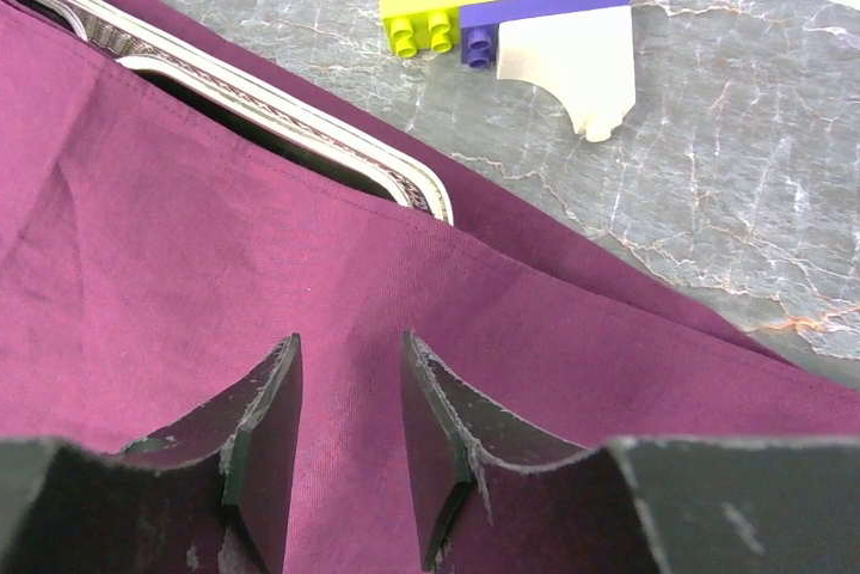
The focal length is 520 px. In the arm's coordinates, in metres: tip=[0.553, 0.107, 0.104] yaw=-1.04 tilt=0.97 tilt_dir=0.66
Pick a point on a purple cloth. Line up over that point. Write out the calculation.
Purple cloth: pixel (96, 250)
Going straight down, the gripper lands at: (370, 343)
Gap right in the picture ~ -0.117 m
Gap up in the picture ~ 0.037 m
Picture right, in the arm's axes = (cos(yaw), sin(yaw)) = (cos(-1.04), sin(-1.04)) = (0.506, -0.862)
Picture up, in the arm's axes = (-sin(yaw), cos(yaw)) = (0.862, 0.506)
Move = gap right * picture right + gap up * picture up = -0.117 * (0.506, -0.862) + 0.037 * (0.862, 0.506) = (-0.027, 0.120) m
Goal = tip + move = (0.553, 0.107) + (-0.027, 0.120) = (0.526, 0.227) m
Distance to move = sqrt((-0.027)**2 + 0.120**2) = 0.123 m
Lined up before the move (within 0.02 m)? 0.123 >= 0.02, so no
